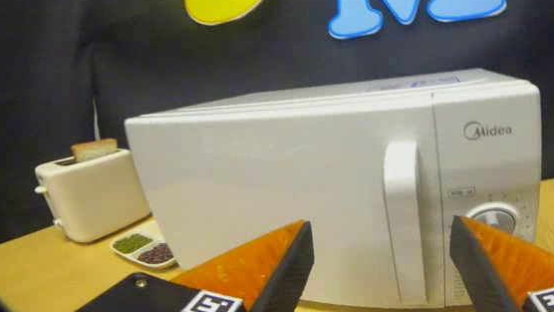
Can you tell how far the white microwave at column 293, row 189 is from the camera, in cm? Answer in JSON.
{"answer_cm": 25.3}
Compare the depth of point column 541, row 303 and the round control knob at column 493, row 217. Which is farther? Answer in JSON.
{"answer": "round control knob at column 493, row 217"}
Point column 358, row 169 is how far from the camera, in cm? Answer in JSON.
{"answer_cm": 22.3}
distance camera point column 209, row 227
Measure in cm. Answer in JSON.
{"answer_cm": 31.6}
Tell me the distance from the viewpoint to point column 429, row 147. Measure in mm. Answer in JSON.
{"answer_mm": 195}
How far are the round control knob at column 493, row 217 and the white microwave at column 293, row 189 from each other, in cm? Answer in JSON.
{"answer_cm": 14.8}
